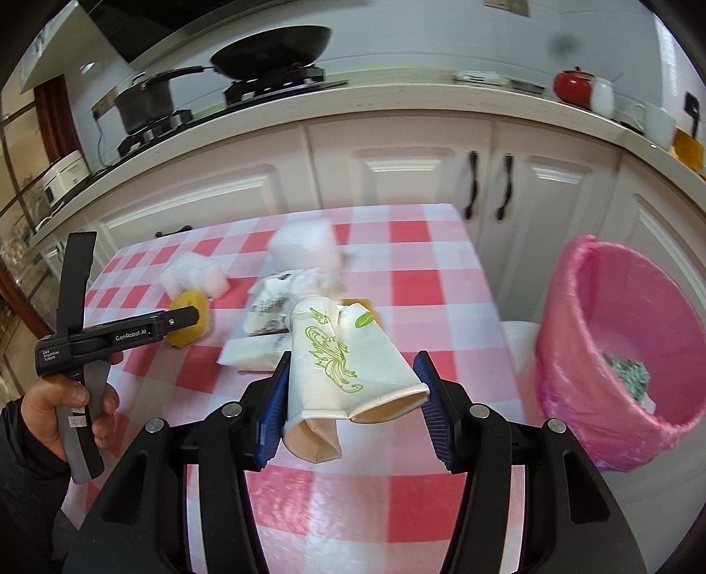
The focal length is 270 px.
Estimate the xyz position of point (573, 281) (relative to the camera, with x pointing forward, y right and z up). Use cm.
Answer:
(17.6, 18.5, 0.9)

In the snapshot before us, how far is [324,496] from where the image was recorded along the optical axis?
0.16 m

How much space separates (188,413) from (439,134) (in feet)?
1.59

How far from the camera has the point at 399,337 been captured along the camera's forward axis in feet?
0.83

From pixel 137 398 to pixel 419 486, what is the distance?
0.31 m

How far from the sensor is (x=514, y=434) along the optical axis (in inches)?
2.65

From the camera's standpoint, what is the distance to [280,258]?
283 millimetres

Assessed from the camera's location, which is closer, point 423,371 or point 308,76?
point 423,371

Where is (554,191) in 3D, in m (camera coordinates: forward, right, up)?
(0.381, 0.371, 0.186)

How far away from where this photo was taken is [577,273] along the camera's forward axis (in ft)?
0.61

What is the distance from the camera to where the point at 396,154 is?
389mm

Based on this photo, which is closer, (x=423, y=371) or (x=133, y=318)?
(x=423, y=371)

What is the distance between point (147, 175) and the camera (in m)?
0.41

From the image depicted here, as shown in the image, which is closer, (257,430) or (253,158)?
(257,430)

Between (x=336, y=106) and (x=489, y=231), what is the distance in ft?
1.16

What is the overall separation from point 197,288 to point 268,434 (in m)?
0.29

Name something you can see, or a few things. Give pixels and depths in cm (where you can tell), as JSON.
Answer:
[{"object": "pink-lined bin", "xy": [618, 353]}, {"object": "checked tablecloth", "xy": [397, 499], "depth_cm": 15.3}]

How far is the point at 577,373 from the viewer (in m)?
0.15
